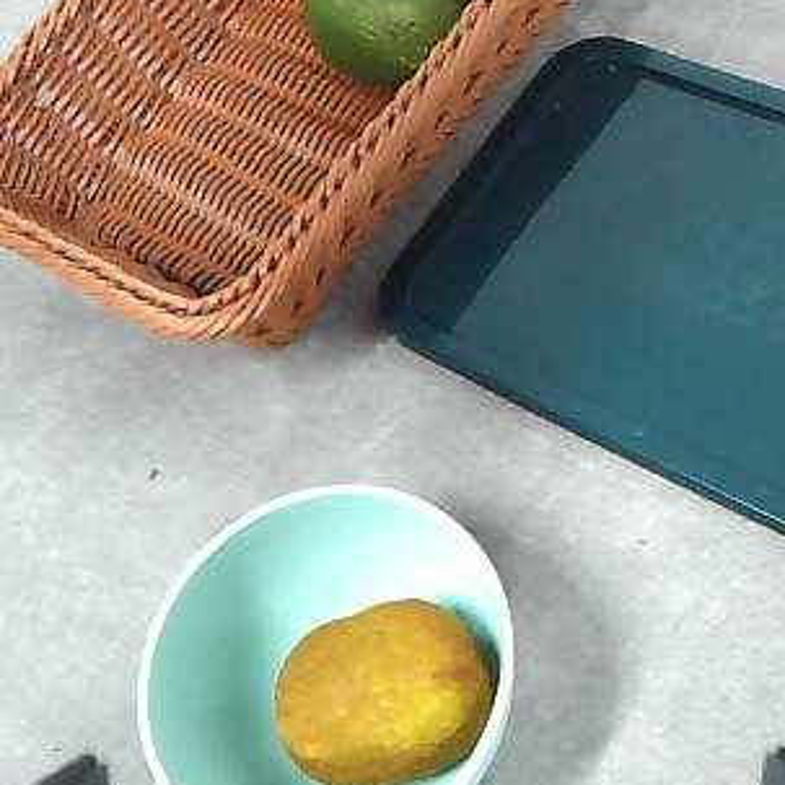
Where in the image can you see the bowl?
Answer: (208, 669)
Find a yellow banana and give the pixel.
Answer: I can't answer that: there isn't a yellow banana in the photo.
